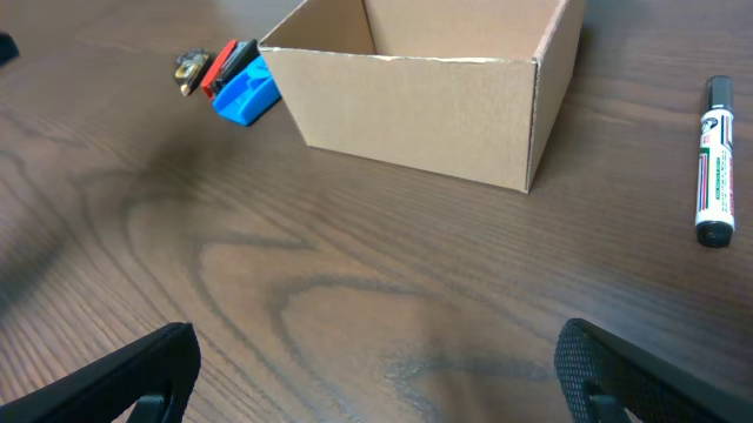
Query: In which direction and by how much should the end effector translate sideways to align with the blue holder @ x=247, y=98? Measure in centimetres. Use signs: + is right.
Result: -13.0
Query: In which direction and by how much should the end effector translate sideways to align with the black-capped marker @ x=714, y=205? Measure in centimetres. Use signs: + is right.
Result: 18.3
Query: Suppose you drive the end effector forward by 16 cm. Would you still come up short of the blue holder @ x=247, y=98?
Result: Yes.
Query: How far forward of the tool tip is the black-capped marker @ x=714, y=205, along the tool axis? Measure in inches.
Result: 4.6
